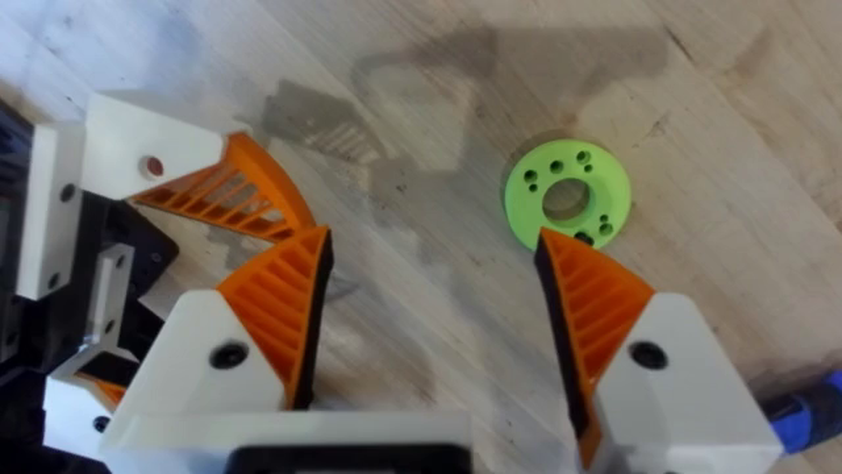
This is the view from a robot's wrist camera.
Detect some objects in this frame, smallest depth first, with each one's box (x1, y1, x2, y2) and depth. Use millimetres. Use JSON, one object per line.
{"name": "green round plastic disc", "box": [504, 140, 632, 250], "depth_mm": 344}
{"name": "blue and black tool", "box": [760, 371, 842, 454], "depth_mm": 377}

